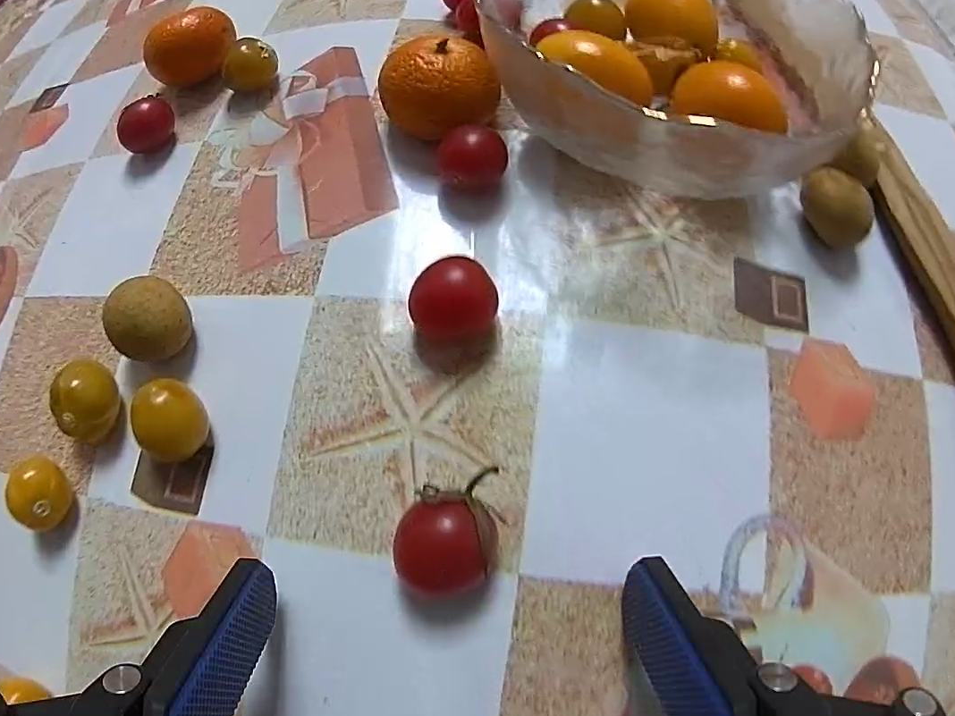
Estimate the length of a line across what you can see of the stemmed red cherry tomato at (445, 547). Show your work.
True size ~ 2.3 cm
Opposite edges: (444, 490), (446, 598)
Apparent size = sqrt((446 - 444)**2 + (598 - 490)**2) = 108 px
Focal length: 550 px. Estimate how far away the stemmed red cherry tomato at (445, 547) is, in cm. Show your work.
Distance = focal length * true size / apparent size = 550 * 2.3 / 108 = 11.7 cm
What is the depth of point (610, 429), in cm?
13.1
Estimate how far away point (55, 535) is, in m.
0.137
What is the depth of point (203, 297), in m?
0.152
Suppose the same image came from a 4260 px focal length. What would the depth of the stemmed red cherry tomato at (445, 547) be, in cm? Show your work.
Distance = focal length * true size / apparent size = 4260 * 2.3 / 108 = 90.7 cm
